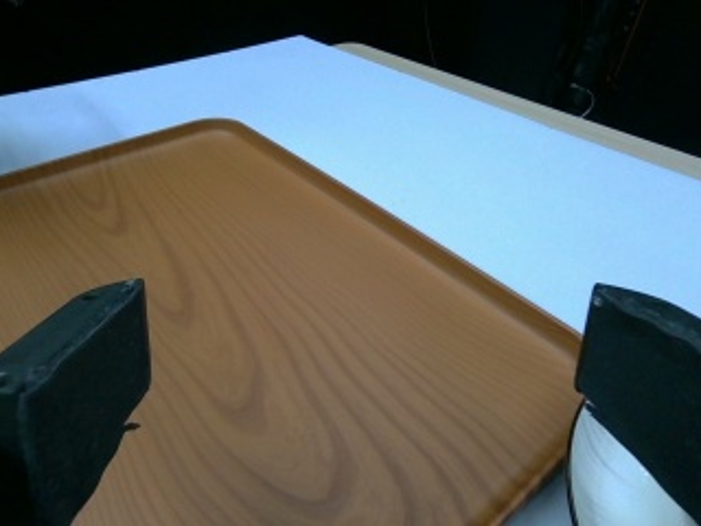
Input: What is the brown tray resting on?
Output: The brown tray is resting on a white tabletop.
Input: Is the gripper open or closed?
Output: The gripper is open, with its two dark fingers spread apart.
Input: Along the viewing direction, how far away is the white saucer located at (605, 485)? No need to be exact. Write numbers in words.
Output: one hundred seventy-seven millimetres
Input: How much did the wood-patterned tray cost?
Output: I can't tell from the photo how much the tray cost.
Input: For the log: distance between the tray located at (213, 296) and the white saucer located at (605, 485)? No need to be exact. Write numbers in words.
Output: one hundred ninety-six millimetres
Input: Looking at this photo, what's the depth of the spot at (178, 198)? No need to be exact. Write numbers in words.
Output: three hundred thirty-four millimetres
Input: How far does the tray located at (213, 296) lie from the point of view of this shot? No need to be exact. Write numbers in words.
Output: two hundred fifty-eight millimetres
